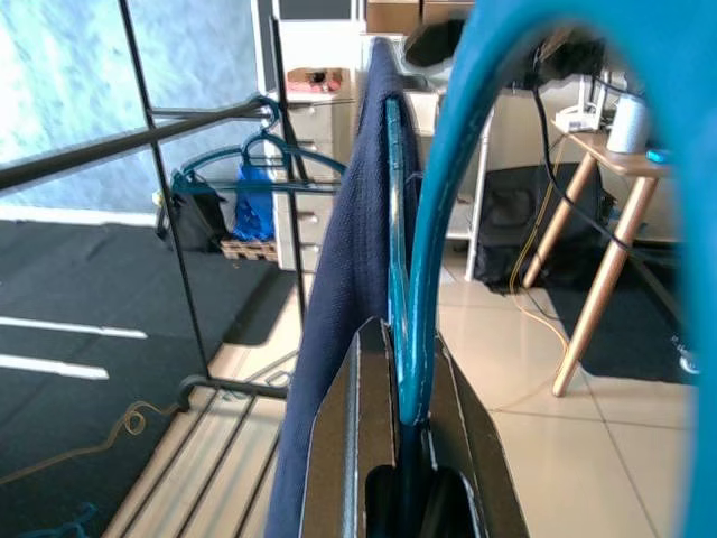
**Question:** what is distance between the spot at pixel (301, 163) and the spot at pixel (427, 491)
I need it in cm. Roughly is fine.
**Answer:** Estimated: 81 cm.

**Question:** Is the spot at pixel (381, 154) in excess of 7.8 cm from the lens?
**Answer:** yes

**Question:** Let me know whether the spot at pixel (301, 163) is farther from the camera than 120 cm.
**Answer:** no

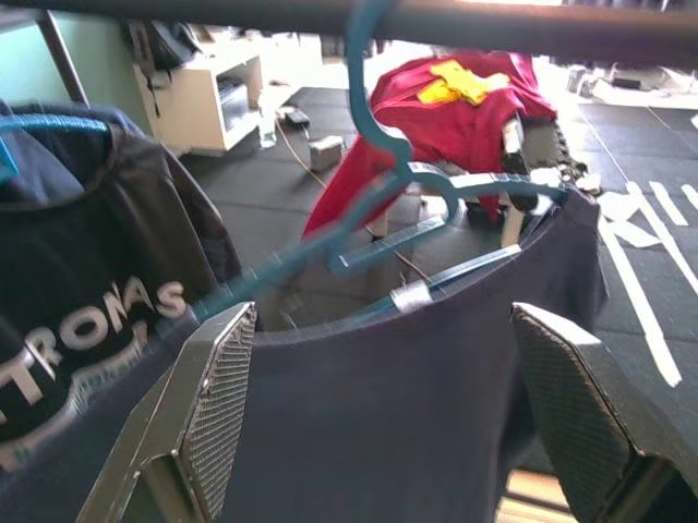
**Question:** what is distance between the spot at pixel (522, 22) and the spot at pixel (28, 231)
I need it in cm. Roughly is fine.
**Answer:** Estimated: 35 cm.

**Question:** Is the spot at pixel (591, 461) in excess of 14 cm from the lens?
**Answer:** no

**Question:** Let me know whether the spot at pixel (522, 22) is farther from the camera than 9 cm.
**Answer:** yes

